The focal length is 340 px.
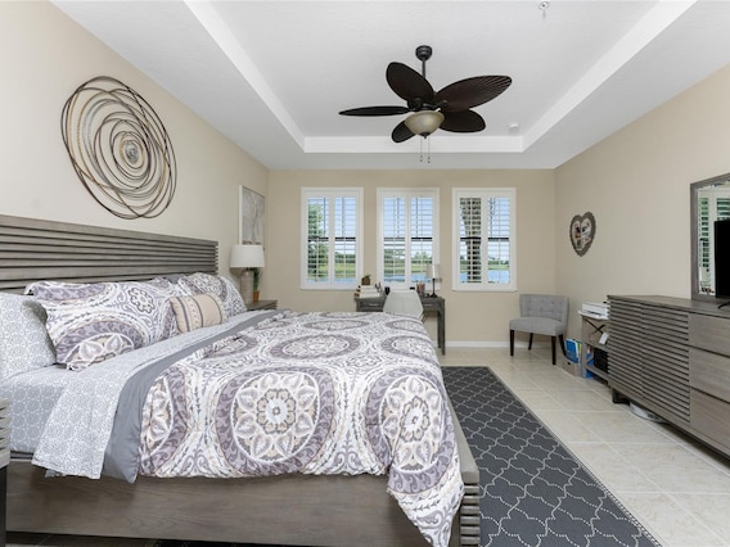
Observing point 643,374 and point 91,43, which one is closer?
point 91,43

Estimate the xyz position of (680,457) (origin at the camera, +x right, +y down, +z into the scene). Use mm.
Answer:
(2026, 1182, 2099)

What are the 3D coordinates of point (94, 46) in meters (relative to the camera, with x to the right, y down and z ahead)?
(-1.71, -1.44, 2.21)

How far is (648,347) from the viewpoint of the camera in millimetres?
2546

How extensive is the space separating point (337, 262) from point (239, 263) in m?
1.76

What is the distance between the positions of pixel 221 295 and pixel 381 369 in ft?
6.70

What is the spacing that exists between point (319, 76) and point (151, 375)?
270 centimetres

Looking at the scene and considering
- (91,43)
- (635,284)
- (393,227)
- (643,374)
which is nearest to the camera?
(91,43)

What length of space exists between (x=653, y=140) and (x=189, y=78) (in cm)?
407

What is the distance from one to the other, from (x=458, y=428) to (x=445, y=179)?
4221 millimetres

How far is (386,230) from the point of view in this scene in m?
5.21

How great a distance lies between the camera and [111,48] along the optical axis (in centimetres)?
233

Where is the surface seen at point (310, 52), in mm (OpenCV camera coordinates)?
(-416, -1711, 2628)

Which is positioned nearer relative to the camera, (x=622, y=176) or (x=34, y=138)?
(x=34, y=138)

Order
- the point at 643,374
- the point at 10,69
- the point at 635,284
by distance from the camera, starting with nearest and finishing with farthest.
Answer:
the point at 10,69, the point at 643,374, the point at 635,284

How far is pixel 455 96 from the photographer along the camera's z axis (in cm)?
231

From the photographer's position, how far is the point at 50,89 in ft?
6.35

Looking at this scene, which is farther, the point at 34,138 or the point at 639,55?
the point at 639,55

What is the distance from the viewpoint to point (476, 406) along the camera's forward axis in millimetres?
2922

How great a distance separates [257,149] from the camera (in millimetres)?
4297

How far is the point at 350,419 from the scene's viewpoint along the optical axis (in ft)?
4.42

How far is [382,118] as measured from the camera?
3.73 meters

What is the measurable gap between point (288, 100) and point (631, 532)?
4.02 meters
